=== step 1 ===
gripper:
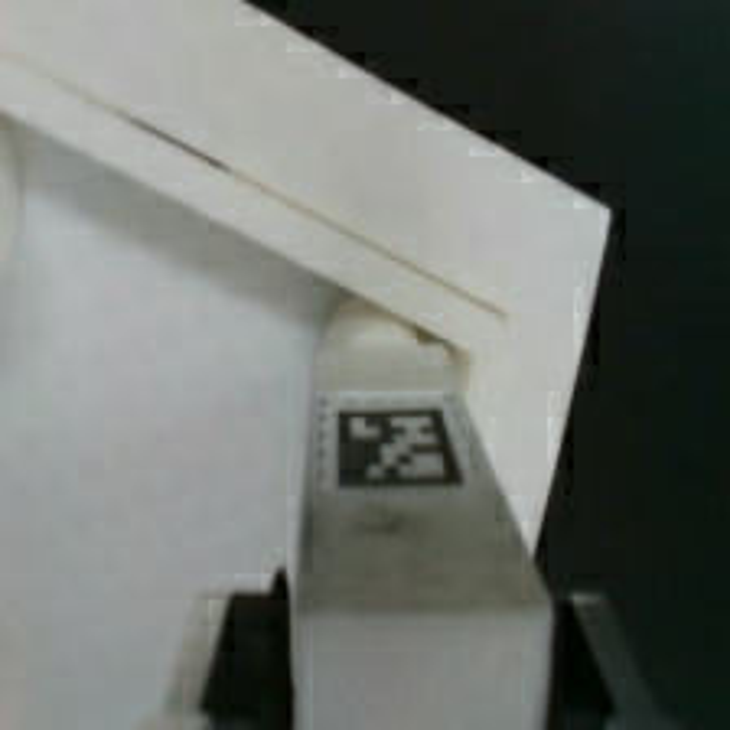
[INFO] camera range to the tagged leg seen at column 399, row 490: 3.0in
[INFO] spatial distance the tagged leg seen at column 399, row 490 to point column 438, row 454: 0.4in
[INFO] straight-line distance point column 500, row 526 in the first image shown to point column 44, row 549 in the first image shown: 5.7in
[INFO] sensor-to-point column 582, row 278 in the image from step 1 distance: 5.0in
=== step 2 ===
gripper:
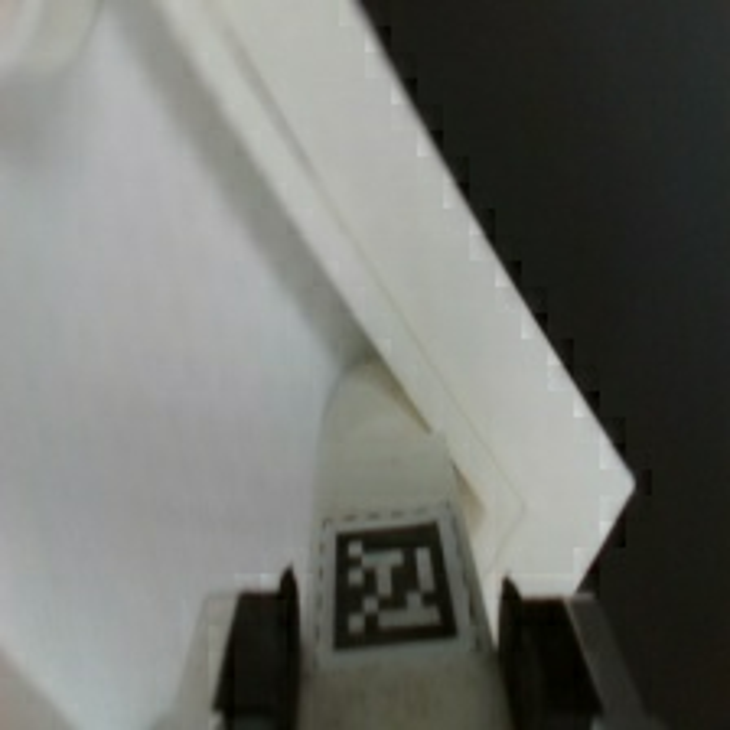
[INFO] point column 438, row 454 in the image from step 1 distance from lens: 3.3in
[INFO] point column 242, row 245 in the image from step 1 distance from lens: 5.7in
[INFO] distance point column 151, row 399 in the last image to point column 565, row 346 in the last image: 4.8in
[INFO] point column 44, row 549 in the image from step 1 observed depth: 6.1in
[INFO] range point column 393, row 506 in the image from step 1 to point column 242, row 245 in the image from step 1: 3.5in
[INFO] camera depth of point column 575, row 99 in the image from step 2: 5.5in
